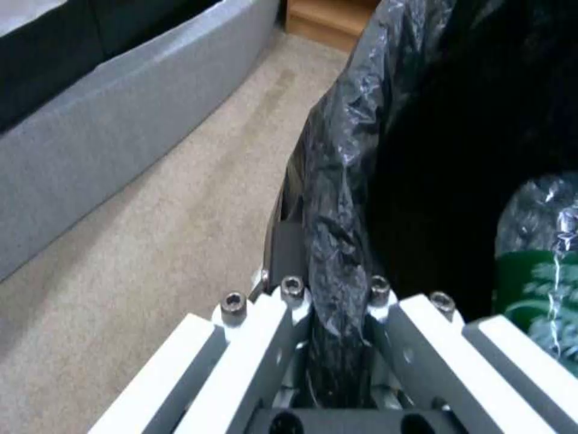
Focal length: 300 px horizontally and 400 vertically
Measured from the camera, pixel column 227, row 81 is 80 cm away.
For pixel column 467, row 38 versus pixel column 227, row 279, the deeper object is pixel column 227, row 279.
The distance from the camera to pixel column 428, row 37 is 14 cm.
